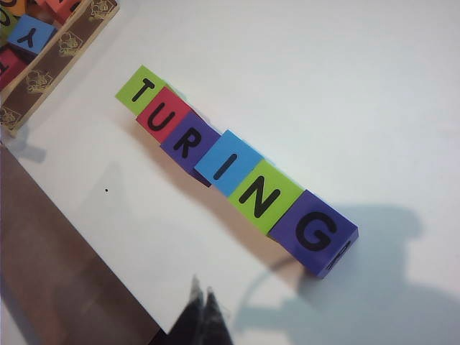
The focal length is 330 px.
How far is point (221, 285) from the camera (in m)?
0.325
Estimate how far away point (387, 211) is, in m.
0.294
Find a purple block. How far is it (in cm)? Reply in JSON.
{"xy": [312, 230], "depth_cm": 26.2}
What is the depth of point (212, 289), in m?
0.328
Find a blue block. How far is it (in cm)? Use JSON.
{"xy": [231, 159], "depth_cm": 30.9}
